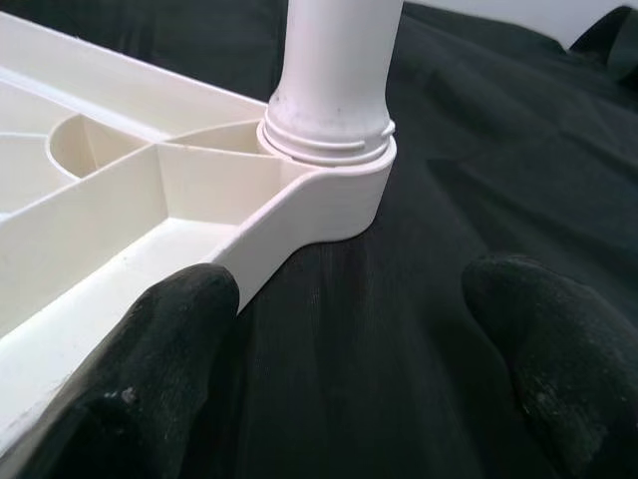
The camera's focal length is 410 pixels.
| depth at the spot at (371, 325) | 12.0 centimeters |
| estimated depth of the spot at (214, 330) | 8.0 centimeters |
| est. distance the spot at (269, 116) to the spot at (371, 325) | 7.6 centimeters |
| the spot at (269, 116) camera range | 13.5 centimeters |
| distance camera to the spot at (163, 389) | 6.2 centimeters |
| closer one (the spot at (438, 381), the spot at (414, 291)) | the spot at (438, 381) |
